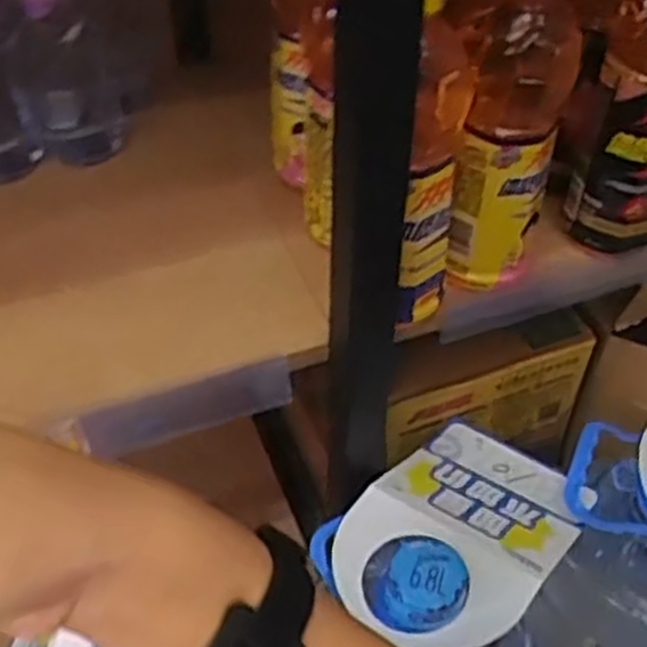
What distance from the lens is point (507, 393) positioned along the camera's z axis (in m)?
0.710

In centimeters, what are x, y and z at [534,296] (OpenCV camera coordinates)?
(14.7, -1.9, 60.7)

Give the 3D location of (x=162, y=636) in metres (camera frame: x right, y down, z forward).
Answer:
(-0.050, 0.097, 0.279)

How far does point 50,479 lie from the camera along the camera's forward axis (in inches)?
10.01

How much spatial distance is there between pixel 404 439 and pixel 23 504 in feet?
1.582

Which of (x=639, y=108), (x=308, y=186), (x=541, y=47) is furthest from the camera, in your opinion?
(x=308, y=186)

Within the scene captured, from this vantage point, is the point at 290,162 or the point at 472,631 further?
the point at 290,162

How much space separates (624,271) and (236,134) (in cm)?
32.4

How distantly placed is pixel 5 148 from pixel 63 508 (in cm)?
47.3

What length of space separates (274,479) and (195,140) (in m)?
0.327

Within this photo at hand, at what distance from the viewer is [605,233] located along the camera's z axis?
59.9 centimetres

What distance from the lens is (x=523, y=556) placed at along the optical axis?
577 mm

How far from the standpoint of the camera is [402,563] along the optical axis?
538 mm

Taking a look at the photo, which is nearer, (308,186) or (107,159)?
(308,186)

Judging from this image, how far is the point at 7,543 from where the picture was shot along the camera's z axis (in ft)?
0.765

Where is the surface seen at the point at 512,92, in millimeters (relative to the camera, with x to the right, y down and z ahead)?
(106, -128, 487)

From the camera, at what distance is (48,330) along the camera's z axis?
54.9 cm

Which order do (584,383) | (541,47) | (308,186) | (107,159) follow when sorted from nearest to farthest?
(541,47)
(308,186)
(107,159)
(584,383)

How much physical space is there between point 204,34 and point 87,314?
0.312m

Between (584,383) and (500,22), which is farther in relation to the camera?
(584,383)

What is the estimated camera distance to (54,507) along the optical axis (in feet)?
0.815

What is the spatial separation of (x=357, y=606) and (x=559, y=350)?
0.275 metres

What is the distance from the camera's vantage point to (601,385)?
2.481ft
